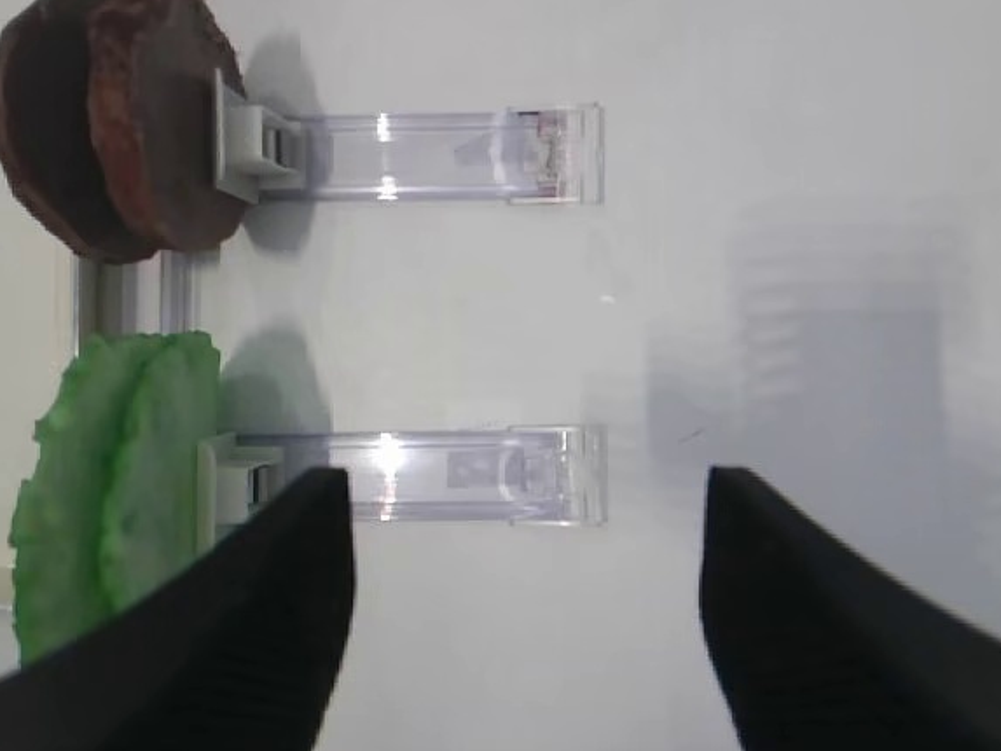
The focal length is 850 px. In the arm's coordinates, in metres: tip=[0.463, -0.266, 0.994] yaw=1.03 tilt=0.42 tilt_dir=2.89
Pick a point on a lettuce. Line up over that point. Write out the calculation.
Lettuce: at (114, 482)
Spot straight below the gripper: (591, 425)
Error right in the picture ≈ -0.130 m
Error up in the picture ≈ -0.011 m
Picture right, in the arm's axes = (cos(yaw), sin(yaw)) = (cos(1.03), sin(1.03)) = (0.515, 0.857)
Picture up, in the arm's axes = (-sin(yaw), cos(yaw)) = (-0.857, 0.515)
Move = error right · picture right + error up · picture up = -0.130 · (0.515, 0.857) + (-0.011) · (-0.857, 0.515) = (-0.058, -0.117) m
Goal = tip + move = (0.463, -0.266) + (-0.058, -0.117) = (0.405, -0.383) m
Length of the move = √((-0.058)² + (-0.117)²) = 0.131 m
Lined up before the move (within 0.02 m)? 0.131 ≥ 0.02, so no
